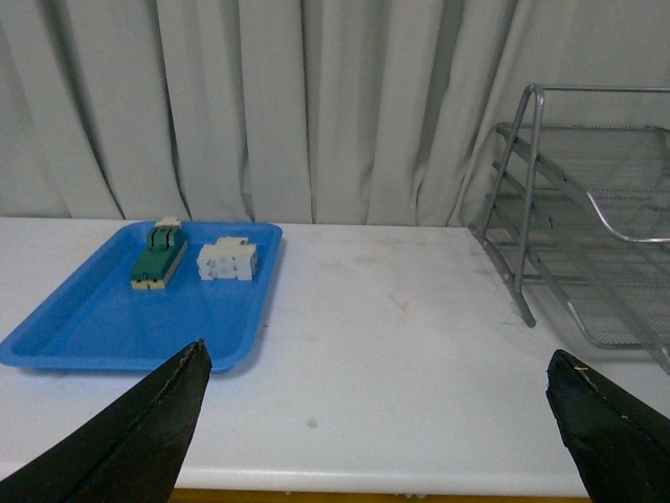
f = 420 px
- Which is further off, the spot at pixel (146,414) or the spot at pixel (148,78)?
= spot at pixel (148,78)
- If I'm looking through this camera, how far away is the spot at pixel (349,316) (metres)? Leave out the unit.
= 0.530
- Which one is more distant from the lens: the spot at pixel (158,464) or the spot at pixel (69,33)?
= spot at pixel (69,33)
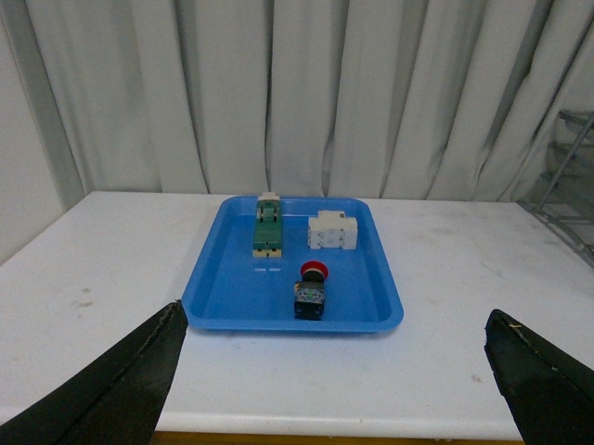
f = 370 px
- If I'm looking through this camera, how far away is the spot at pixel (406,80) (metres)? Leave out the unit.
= 0.610
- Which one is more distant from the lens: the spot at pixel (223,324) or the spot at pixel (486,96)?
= spot at pixel (486,96)
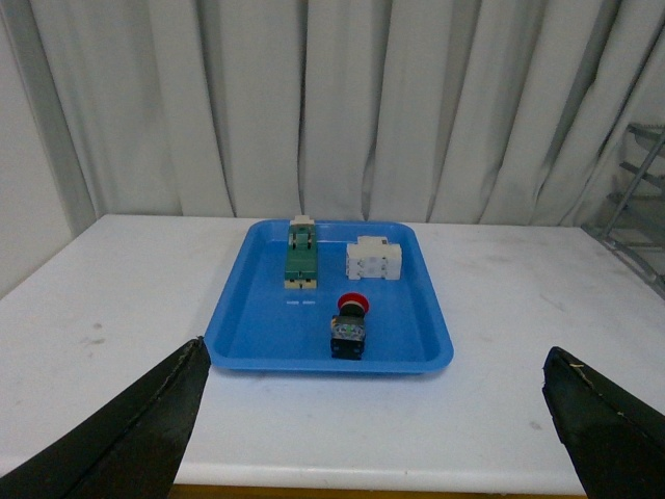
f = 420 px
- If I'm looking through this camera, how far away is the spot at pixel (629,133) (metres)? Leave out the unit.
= 0.652
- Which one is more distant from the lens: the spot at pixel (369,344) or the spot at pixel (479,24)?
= spot at pixel (479,24)
